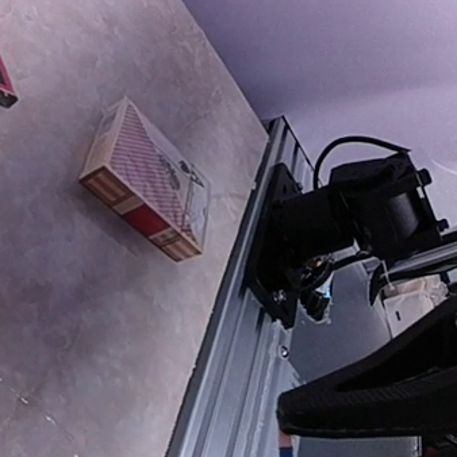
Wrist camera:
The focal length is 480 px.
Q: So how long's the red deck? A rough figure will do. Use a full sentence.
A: The maximum extent of the red deck is roughly 9 centimetres.
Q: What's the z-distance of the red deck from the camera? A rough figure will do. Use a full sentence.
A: Looking through the camera, the red deck is about 27 centimetres away.
